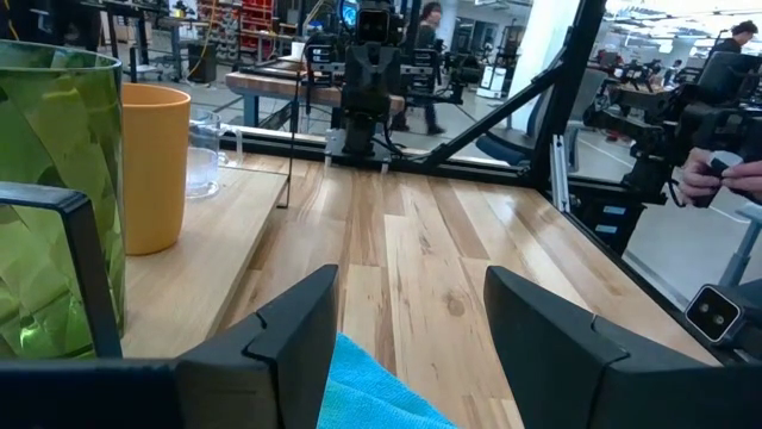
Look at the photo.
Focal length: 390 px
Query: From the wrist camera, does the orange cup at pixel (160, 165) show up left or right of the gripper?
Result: Left
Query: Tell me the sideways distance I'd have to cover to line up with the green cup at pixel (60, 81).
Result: Left: 146 mm
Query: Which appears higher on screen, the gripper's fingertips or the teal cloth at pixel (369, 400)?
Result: The gripper's fingertips
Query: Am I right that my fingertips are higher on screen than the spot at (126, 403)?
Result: Yes
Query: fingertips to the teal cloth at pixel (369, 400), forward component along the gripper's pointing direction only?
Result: 94 mm
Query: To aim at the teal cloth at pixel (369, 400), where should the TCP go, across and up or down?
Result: Left: 19 mm and down: 137 mm
